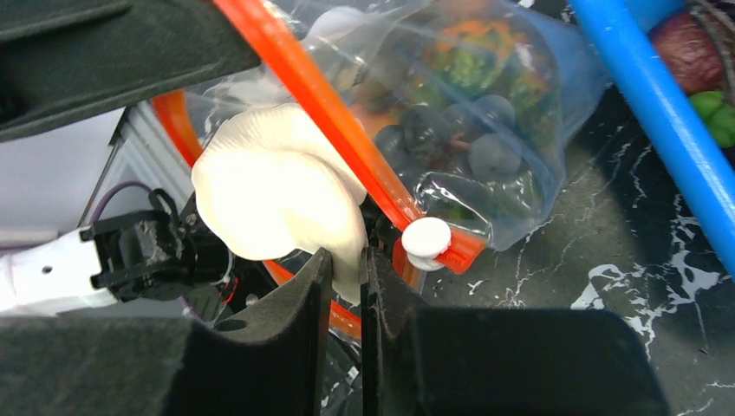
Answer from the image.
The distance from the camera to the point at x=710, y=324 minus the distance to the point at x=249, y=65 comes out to 13.3 cm.
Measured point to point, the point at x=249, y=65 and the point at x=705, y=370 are 32.9 cm apart.
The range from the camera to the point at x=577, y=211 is 28.8 cm.
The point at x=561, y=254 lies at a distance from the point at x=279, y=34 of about 27.1 cm.
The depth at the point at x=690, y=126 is 16.0 cm.
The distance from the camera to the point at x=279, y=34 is 10.2 cm.
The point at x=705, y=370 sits 24.7 cm from the camera.
